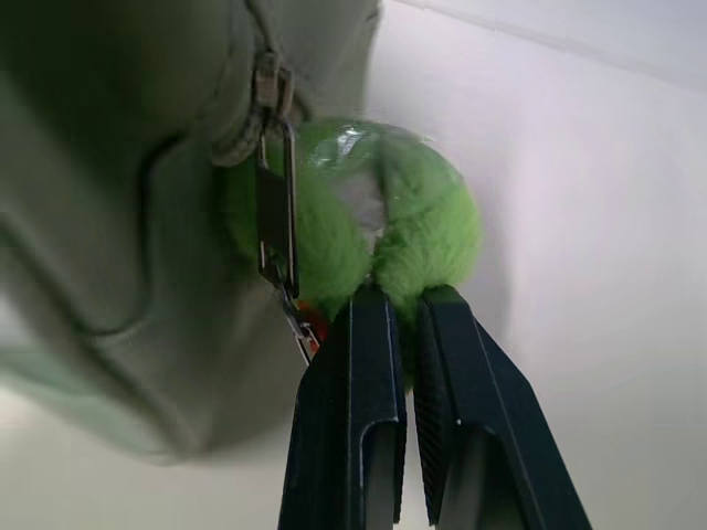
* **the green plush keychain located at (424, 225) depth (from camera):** 9 cm
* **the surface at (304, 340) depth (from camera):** 9 cm
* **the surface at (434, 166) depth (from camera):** 10 cm
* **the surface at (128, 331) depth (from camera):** 7 cm
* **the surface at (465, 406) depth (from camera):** 6 cm
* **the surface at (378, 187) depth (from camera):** 9 cm
